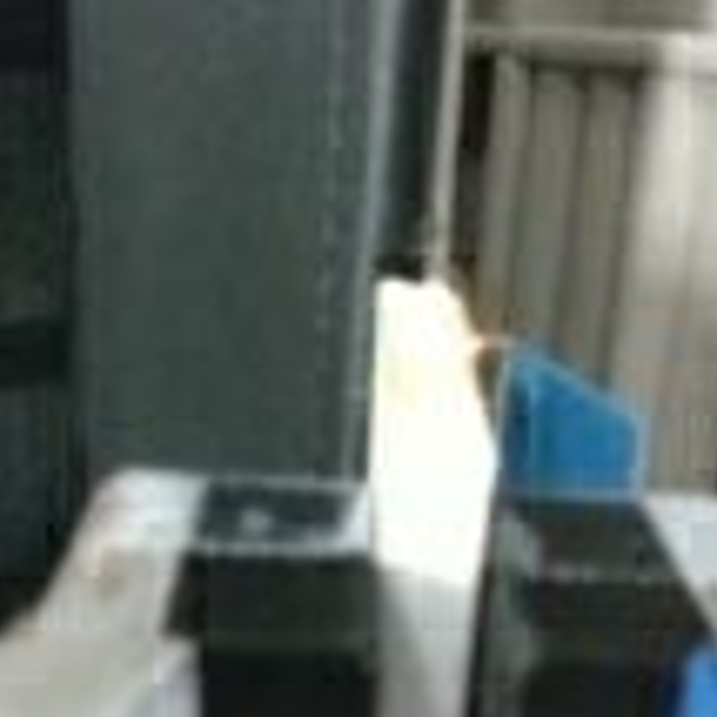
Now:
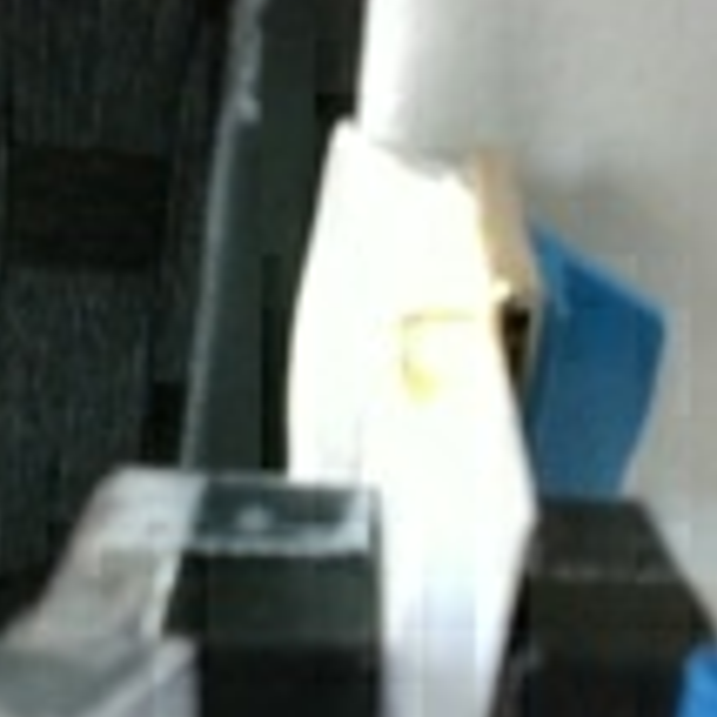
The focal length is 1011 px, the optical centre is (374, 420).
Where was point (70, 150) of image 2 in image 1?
out of view
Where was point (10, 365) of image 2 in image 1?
out of view
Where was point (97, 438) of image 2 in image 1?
out of view
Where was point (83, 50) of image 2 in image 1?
out of view
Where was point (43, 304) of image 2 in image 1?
out of view
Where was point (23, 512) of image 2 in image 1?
out of view
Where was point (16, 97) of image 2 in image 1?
out of view
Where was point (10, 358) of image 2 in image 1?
out of view
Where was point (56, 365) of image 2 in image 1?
out of view
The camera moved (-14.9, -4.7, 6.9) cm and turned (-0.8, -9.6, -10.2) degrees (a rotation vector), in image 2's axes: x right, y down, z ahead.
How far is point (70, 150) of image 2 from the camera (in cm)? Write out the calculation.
Match in image 1: out of view, so can't triangulate
Depth ≈ 23.1 cm
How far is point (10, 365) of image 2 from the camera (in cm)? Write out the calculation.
Match in image 1: out of view, so can't triangulate
Depth ≈ 24.8 cm
